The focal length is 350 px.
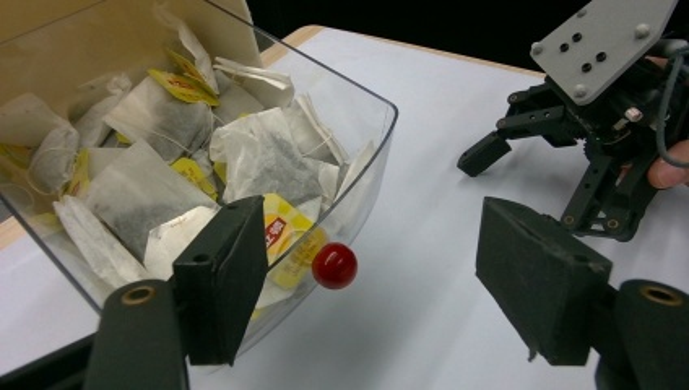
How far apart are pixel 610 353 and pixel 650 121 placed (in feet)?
0.587

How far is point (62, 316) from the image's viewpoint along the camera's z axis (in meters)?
0.263

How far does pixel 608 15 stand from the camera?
0.179 m

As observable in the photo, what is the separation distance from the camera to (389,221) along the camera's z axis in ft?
0.934

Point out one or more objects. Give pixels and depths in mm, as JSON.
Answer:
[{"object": "red knob", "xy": [335, 265], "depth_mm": 128}, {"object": "tea bags", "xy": [155, 174], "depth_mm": 156}]

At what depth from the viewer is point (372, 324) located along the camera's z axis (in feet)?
0.761

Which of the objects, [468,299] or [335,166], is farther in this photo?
[468,299]

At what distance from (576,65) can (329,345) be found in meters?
0.216

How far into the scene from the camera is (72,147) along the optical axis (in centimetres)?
16.7

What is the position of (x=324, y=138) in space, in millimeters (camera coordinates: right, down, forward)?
(-10, -28, 176)

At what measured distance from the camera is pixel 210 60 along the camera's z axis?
7.57 inches

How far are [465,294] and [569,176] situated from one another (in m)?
0.146

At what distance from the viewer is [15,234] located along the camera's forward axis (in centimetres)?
34.6

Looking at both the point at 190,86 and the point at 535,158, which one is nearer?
the point at 190,86

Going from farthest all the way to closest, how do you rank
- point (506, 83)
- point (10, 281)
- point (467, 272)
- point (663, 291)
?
point (506, 83) → point (10, 281) → point (467, 272) → point (663, 291)

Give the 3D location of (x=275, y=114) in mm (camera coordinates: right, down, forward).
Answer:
(-31, -37, 159)

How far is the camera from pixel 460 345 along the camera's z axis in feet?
0.712

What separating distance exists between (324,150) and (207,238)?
0.104 m
